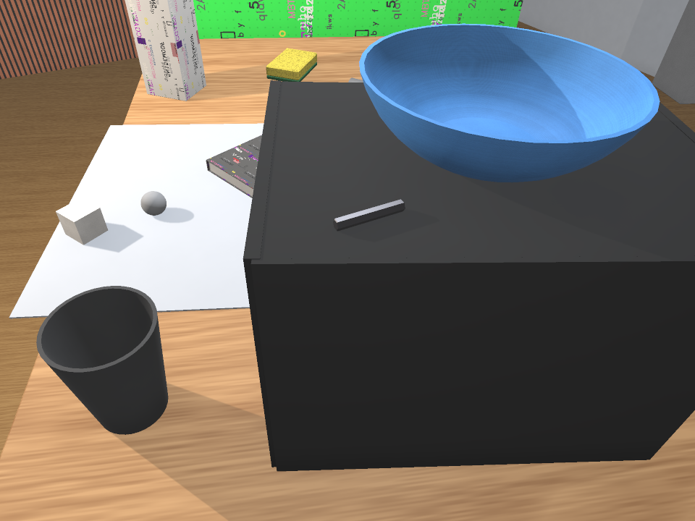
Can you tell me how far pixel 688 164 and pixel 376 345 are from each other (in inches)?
9.39

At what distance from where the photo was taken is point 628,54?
3.469 meters

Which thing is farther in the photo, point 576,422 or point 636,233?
point 576,422

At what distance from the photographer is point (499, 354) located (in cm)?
30.8

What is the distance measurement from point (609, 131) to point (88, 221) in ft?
1.727

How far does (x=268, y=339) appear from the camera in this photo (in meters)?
0.288

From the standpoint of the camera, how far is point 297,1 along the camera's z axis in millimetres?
1067

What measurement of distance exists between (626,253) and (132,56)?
362.7 centimetres

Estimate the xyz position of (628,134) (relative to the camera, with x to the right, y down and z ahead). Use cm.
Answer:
(14.0, -6.3, 25.5)

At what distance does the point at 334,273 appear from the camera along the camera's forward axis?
0.838 feet

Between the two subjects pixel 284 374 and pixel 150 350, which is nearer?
pixel 284 374

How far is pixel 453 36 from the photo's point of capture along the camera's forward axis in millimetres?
369

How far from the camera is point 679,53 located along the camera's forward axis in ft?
9.953

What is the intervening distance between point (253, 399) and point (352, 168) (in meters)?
0.235

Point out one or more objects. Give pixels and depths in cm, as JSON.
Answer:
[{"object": "cup", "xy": [102, 341], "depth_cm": 41.8}, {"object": "ball", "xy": [153, 202], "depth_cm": 60.8}]

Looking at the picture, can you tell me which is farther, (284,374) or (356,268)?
(284,374)

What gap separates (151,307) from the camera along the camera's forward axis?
38.2 cm

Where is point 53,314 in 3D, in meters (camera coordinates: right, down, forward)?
(-0.216, 0.040, 0.374)
